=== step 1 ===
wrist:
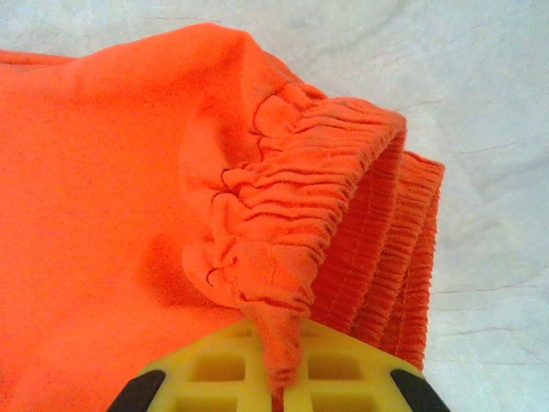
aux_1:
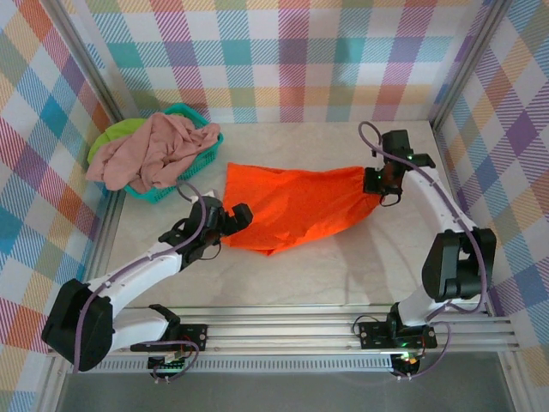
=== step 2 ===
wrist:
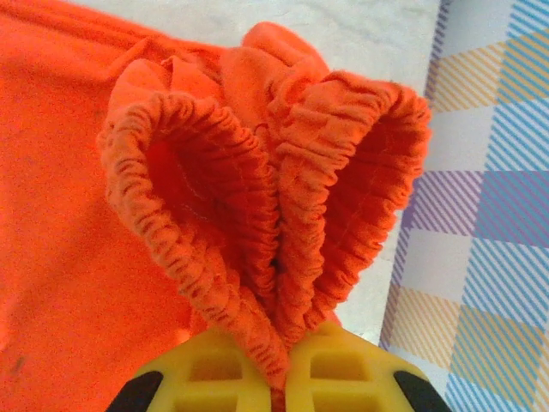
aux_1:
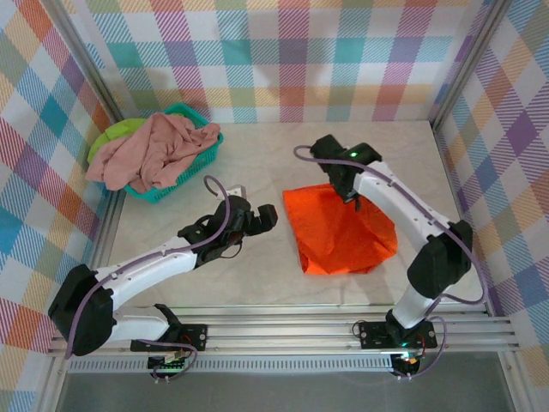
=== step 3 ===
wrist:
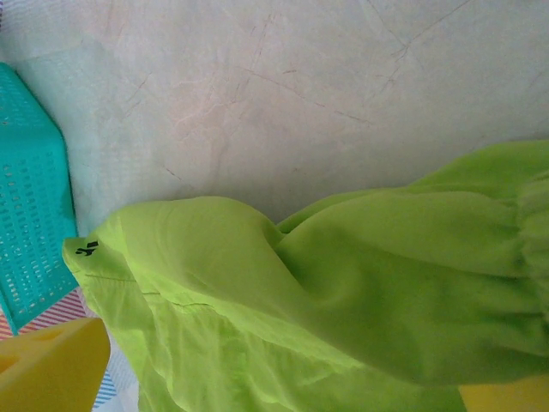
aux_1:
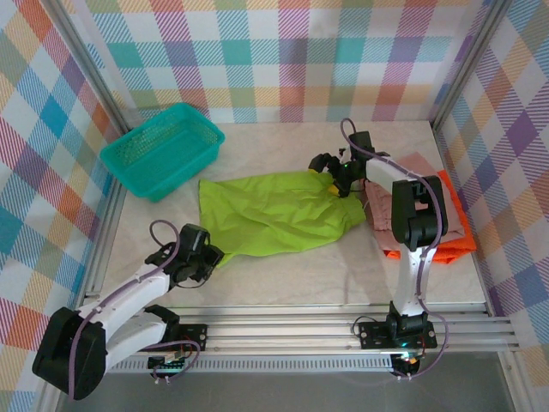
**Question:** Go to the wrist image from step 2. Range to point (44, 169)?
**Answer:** 0.230 m.

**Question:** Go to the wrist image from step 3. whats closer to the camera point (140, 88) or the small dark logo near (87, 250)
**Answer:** Point (140, 88).

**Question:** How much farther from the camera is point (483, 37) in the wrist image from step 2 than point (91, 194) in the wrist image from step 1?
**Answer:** 0.249 m.

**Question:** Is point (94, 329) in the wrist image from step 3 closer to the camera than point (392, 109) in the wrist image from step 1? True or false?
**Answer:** True.

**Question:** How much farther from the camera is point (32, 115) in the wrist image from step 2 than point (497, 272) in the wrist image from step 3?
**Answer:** 0.147 m.

